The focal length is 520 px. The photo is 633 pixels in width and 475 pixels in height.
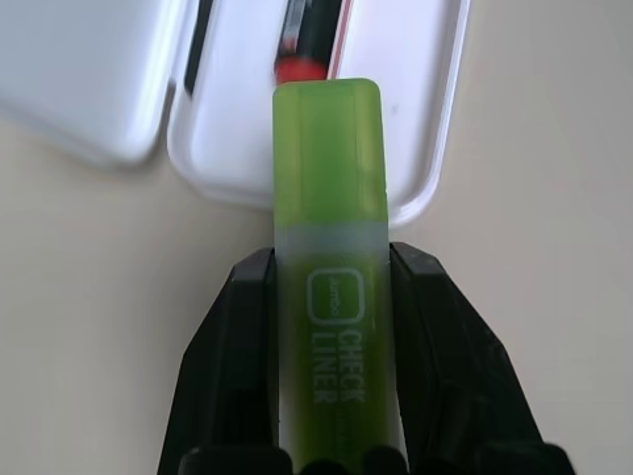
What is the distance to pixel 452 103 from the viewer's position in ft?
0.56

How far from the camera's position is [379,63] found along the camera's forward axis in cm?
17.2

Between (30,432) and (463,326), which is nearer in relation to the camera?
(463,326)

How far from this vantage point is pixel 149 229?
17.1cm

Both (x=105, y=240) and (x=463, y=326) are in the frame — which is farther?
(x=105, y=240)

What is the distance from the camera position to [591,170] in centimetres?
16.5

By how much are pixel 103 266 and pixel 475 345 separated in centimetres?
13.0

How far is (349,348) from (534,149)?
0.336 ft

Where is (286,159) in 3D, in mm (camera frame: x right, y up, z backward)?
(-7, 17, -112)

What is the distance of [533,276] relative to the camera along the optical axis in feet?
0.53

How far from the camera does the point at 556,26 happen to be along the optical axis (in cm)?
17.3

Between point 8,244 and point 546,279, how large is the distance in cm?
17.6

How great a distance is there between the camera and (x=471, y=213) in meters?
0.17

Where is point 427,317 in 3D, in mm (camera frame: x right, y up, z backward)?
(19, -14, -89)

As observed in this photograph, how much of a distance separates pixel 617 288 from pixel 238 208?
119 millimetres

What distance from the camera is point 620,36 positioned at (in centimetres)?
17.1

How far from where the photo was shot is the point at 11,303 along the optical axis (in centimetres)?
17.1

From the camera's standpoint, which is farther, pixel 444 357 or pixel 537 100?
pixel 537 100

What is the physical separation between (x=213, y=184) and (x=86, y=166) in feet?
0.15

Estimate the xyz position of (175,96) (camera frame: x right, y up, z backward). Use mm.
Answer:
(-46, 46, -170)

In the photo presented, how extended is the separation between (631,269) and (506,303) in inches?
1.50
